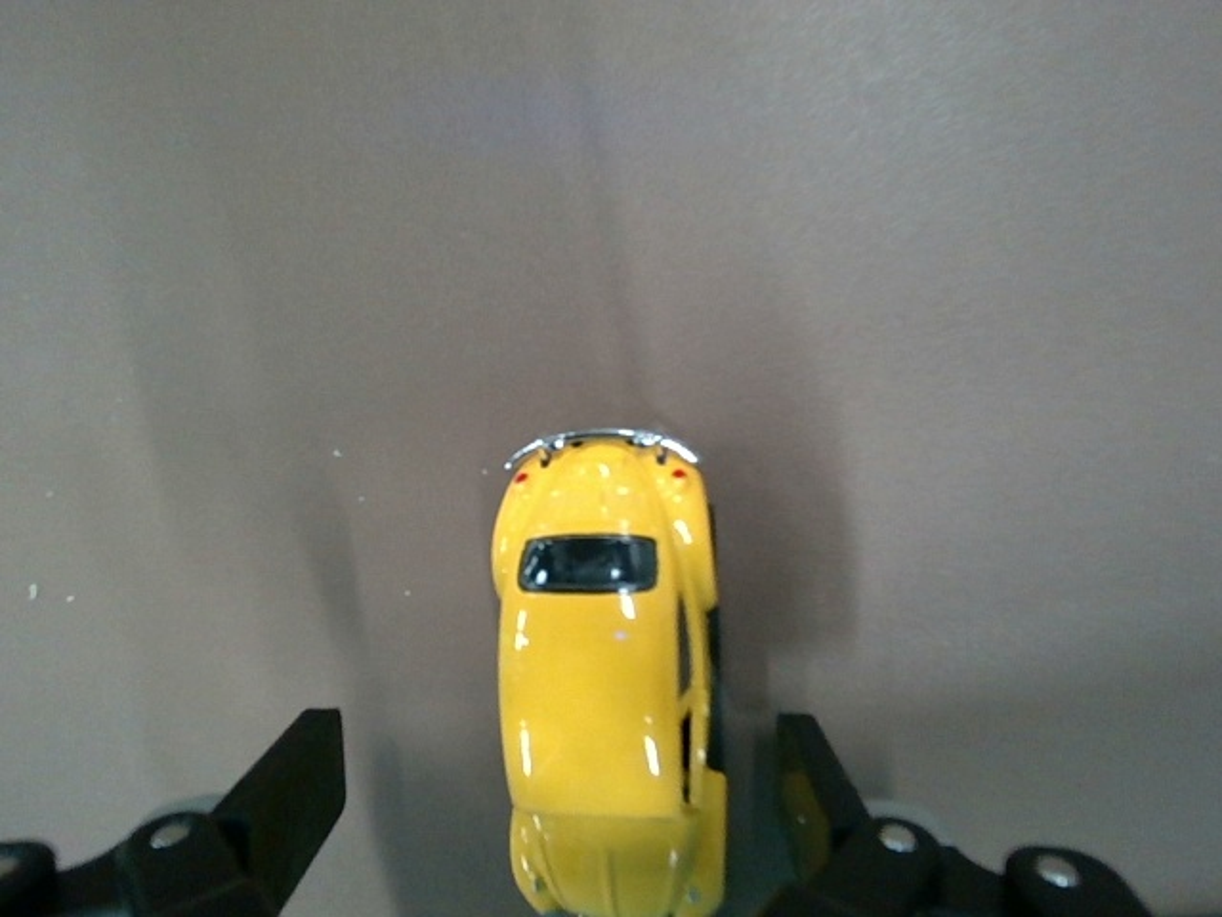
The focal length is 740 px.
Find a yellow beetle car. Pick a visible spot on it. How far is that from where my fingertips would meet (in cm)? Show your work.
Where the fingertips would meet: at (566, 730), depth ~ 16.4 cm
Yellow beetle car: at (604, 574), depth ~ 14.0 cm
Ahead = object depth - fingertip depth = 14.0 - 16.4 = -2.4 cm
Right of the fingertips ~ 0.9 cm
Down from the fingertips ~ -3.8 cm
Total distance = sqrt(ahead**2 + right**2 + down**2) = sqrt((-2.4)**2 + 0.9**2 + (-3.8)**2) = 4.6 cm
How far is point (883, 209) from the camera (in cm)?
14.9
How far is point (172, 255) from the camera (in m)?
0.176
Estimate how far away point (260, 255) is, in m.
0.173
